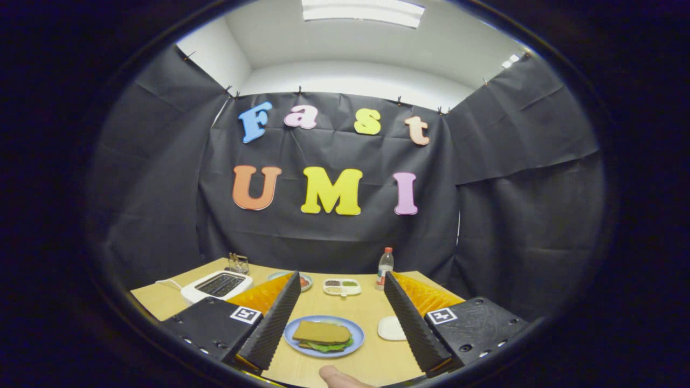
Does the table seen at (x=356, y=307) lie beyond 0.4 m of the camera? yep
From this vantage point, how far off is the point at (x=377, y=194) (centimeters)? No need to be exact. approximately 108 cm
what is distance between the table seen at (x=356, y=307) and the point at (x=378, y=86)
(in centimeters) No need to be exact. approximately 173 cm
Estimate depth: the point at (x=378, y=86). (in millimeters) approximately 1194 mm
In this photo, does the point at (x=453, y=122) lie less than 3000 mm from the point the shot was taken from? yep
